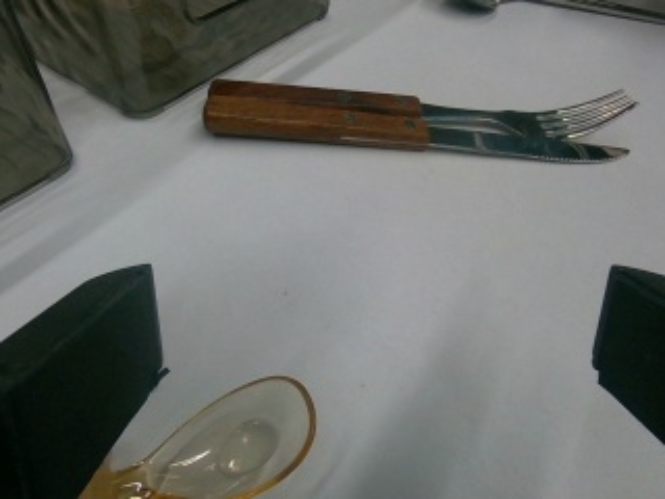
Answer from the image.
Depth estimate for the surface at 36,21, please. Approx. 193 mm
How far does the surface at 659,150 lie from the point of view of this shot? Approx. 233 mm
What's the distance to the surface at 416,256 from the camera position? Approx. 171 mm
